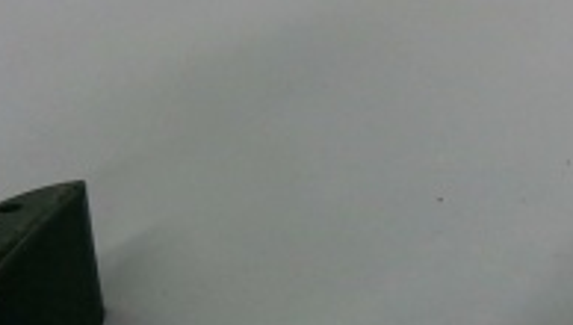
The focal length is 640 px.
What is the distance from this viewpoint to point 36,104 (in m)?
0.118

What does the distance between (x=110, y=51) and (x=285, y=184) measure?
4.4 cm

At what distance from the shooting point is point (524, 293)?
0.095 meters

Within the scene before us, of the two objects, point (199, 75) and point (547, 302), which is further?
point (199, 75)

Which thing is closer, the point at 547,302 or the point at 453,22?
the point at 547,302

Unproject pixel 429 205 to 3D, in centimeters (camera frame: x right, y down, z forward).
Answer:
(2.4, 0.7, 10.3)

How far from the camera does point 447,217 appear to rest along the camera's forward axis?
0.101m

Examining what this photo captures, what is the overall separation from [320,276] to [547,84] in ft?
0.175

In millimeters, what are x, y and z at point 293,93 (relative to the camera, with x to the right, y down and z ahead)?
(2, -12, 114)

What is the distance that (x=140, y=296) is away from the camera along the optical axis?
100 millimetres

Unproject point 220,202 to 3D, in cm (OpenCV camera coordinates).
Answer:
(-1.1, 0.7, 10.7)

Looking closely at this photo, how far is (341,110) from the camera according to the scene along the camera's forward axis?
11.1cm

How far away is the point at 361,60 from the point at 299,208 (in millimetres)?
31

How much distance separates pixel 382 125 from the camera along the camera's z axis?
0.359ft

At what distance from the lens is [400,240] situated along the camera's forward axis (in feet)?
0.331

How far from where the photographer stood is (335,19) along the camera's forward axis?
121 mm

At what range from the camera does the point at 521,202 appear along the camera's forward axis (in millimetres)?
102

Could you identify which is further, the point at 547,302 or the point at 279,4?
the point at 279,4

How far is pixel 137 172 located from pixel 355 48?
0.045 metres

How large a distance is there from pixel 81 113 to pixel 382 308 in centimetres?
6.3

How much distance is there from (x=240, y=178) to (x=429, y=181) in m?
0.031
